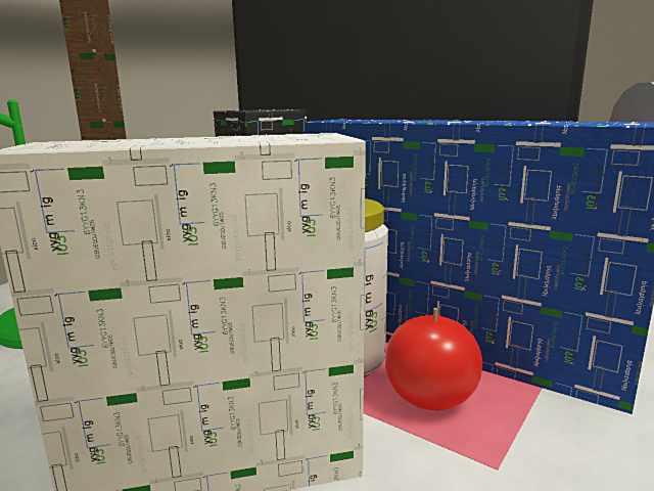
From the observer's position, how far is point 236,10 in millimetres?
745

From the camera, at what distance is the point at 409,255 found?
0.421 metres

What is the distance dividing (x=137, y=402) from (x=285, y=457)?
0.090 meters

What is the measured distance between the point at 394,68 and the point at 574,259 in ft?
1.138

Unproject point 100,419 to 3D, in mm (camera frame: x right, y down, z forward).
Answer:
(-117, 90, 249)

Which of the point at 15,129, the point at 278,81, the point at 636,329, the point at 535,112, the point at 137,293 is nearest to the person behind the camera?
the point at 137,293

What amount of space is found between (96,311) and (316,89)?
1.706 feet

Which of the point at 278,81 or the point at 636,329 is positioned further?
the point at 278,81

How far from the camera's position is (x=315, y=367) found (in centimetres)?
26.7

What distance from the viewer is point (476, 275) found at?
0.390m

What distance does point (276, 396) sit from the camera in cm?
26.7

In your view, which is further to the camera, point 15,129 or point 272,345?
point 15,129

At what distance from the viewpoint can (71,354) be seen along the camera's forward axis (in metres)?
0.236

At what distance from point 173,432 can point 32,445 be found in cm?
14.2

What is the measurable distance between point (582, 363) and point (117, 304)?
32.4 centimetres

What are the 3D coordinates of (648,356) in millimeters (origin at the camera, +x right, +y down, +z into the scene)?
(286, 98, 428)

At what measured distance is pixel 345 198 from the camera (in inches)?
9.61

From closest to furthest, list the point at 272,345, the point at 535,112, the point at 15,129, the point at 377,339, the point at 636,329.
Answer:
1. the point at 272,345
2. the point at 636,329
3. the point at 377,339
4. the point at 15,129
5. the point at 535,112

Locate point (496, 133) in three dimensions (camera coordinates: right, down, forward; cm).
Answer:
(12.4, -8.2, 35.5)

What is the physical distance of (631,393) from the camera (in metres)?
0.346

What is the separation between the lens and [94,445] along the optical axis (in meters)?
0.252

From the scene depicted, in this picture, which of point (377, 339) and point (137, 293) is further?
point (377, 339)

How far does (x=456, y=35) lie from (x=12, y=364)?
55.2cm
